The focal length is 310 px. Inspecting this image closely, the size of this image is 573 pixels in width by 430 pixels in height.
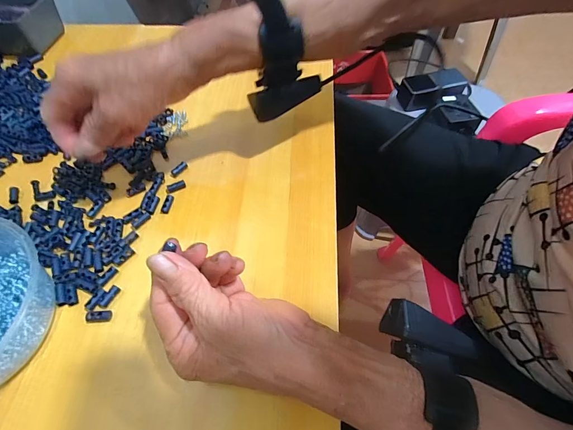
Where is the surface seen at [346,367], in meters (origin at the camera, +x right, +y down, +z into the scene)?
(0.038, 0.095, 0.195)

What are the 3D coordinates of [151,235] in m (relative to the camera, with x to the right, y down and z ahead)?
(-0.129, 0.019, 0.298)

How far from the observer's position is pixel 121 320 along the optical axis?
10.19 inches

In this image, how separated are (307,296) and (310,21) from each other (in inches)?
8.90

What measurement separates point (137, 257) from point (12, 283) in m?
0.097

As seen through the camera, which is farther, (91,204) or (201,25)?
(91,204)

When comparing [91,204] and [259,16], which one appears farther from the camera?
[91,204]

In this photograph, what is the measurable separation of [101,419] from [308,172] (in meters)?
0.271

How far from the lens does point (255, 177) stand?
1.081 feet

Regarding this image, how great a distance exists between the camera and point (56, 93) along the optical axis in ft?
0.766

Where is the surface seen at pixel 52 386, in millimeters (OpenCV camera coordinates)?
(-174, 128, 233)

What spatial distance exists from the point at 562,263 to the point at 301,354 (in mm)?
205

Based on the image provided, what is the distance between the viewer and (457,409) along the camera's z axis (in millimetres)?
202

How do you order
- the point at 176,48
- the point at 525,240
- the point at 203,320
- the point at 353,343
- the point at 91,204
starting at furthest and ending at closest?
the point at 91,204
the point at 525,240
the point at 176,48
the point at 353,343
the point at 203,320

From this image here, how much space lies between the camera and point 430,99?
25.12 inches

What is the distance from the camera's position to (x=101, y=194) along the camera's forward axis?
31.6cm

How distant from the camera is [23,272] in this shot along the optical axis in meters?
0.264

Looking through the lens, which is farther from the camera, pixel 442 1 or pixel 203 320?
pixel 442 1

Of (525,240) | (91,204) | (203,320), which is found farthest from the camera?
(91,204)

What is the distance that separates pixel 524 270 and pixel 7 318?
0.433m

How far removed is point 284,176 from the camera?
0.331 metres

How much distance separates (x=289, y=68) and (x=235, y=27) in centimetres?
5.7

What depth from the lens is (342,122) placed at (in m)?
0.422
